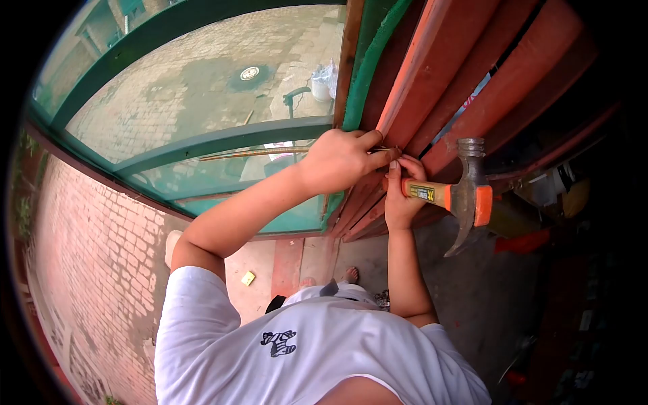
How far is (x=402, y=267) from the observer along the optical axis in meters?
0.343

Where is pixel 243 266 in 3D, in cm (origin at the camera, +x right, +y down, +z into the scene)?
(-63.3, 43.3, 145.9)

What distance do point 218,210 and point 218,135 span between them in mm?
116

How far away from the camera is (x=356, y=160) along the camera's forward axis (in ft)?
0.799

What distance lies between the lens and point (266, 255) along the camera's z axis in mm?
1487

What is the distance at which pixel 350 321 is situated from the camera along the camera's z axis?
24.0cm

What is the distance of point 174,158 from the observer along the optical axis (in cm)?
28.6

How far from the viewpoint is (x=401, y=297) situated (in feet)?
1.109

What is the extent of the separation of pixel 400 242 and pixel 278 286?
125.3 cm

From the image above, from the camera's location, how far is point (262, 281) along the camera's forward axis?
1431 mm

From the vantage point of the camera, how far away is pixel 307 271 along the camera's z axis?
4.835ft

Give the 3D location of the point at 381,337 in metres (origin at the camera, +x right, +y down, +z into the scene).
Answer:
(0.068, 0.156, 0.211)

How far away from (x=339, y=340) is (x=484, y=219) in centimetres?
19.2

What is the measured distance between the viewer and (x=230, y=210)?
0.863ft

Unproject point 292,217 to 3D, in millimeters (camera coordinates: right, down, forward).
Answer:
(-161, 38, 980)

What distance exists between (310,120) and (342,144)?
7.8cm
